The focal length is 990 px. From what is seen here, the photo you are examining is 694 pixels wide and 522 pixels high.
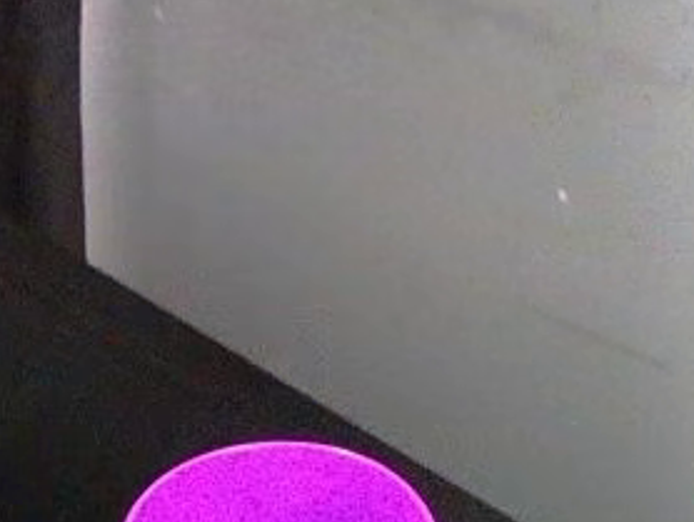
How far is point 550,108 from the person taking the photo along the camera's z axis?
0.693 m

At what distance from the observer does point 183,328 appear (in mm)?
518

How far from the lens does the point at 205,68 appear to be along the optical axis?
862 millimetres

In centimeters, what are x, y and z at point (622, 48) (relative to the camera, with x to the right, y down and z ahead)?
(17.5, -13.7, 65.6)

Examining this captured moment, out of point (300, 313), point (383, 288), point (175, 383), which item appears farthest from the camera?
point (300, 313)

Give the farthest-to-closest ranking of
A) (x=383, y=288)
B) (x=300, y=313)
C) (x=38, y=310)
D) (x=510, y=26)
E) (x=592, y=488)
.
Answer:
(x=300, y=313)
(x=383, y=288)
(x=592, y=488)
(x=510, y=26)
(x=38, y=310)

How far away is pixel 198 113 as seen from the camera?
88.3cm

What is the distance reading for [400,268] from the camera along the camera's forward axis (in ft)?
2.626

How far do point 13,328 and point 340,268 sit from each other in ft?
1.261

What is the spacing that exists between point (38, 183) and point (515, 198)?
0.417 meters

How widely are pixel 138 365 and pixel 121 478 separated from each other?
0.081 metres

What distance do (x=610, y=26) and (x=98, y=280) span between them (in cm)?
36.6

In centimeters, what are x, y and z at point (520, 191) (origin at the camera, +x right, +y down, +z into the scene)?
(12.1, -5.0, 72.2)

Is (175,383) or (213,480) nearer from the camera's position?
(213,480)

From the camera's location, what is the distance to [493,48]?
70.5 centimetres

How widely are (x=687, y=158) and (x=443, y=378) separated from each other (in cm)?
26.1

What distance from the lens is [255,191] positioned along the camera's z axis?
867mm

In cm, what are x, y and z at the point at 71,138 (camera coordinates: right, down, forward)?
(-24.5, -10.9, 84.8)

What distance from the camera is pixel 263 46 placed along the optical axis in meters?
0.818

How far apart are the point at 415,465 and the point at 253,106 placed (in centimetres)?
46.0

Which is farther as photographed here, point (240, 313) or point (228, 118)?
point (240, 313)

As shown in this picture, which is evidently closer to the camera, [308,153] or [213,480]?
[213,480]

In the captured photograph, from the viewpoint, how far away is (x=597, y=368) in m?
0.727
